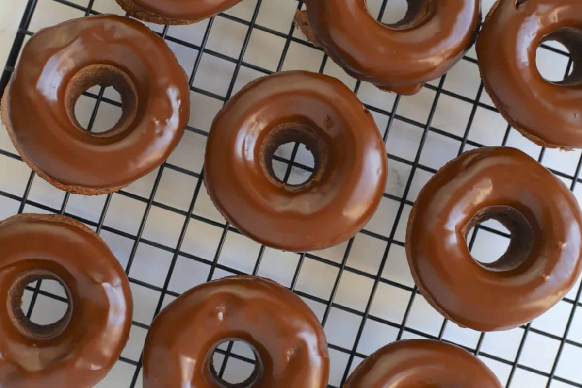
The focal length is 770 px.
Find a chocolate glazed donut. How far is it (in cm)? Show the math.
Pixel: (328, 145)
Endpoints: (220, 111), (373, 211)
Span in the image = √((373 - 220)² + (211 - 111)²) = 183 px
Actual span ≈ 7.6 cm
Distance = focal length · actual span / span in the image = 770 · 7.6 / 183 = 32.0 cm
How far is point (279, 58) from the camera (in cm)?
35.8
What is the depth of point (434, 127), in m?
0.363
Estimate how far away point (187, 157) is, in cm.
35.7
